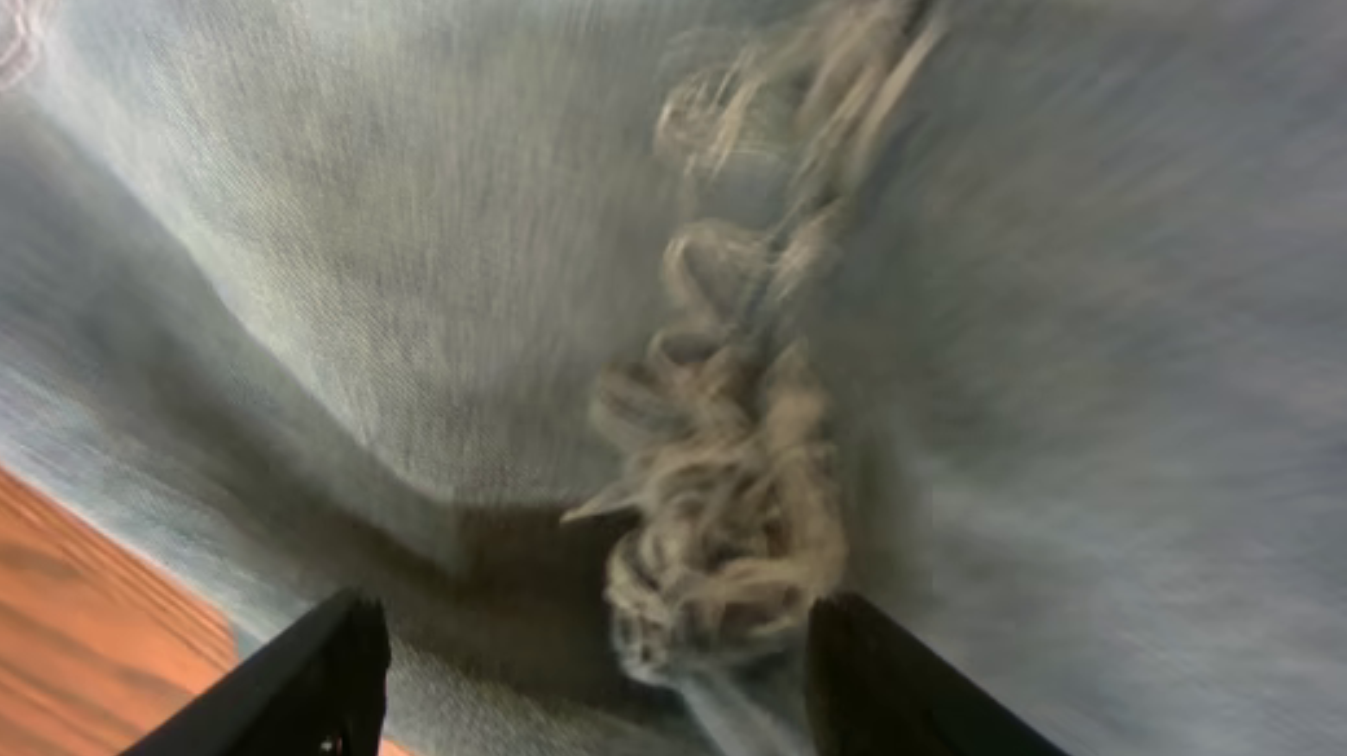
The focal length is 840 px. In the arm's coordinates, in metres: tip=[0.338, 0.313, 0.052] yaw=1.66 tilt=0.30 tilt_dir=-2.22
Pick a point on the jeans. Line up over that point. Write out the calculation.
Jeans: at (361, 213)
Going straight down, the gripper lands at: (660, 467)
Error right in the image ≈ -0.052 m
Error up in the image ≈ 0.042 m
Image right, in the arm's axes = (cos(yaw), sin(yaw)) = (cos(1.66), sin(1.66)) = (-0.089, 0.996)
Image up, in the arm's axes = (-sin(yaw), cos(yaw)) = (-0.996, -0.089)
Move = error right × image right + error up × image up = -0.052 × (-0.089, 0.996) + 0.042 × (-0.996, -0.089) = (-0.037, -0.056) m
Goal = tip + move = (0.338, 0.313) + (-0.037, -0.056) = (0.301, 0.257) m
Distance to move = √((-0.037)² + (-0.056)²) = 0.067 m
Lined up before the move (within 0.02 m)? 0.067 ≥ 0.02, so no
